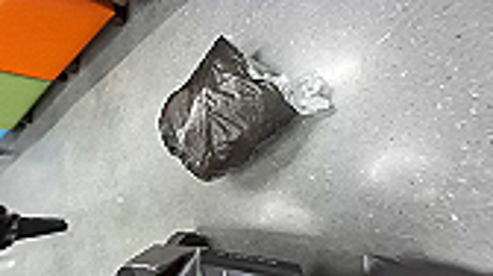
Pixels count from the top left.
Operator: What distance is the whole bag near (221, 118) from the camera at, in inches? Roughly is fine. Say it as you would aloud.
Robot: Twenty-three inches.
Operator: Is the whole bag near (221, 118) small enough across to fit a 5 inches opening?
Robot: No.
